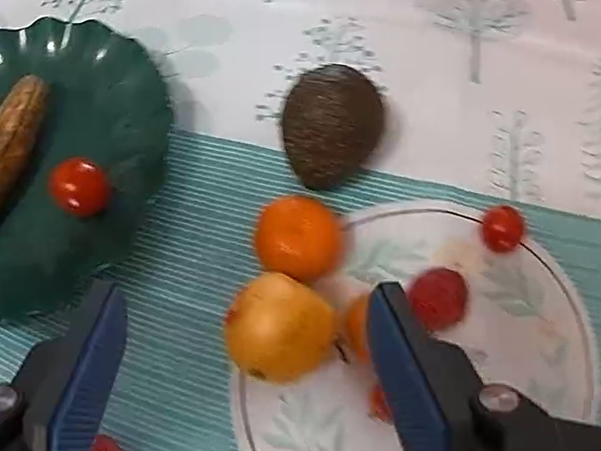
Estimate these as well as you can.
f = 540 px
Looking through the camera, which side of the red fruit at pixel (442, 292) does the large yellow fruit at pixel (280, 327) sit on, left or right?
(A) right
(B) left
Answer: (B)
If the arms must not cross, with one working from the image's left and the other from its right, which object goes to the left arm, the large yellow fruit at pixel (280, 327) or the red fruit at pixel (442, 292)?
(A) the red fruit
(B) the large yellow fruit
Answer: (B)
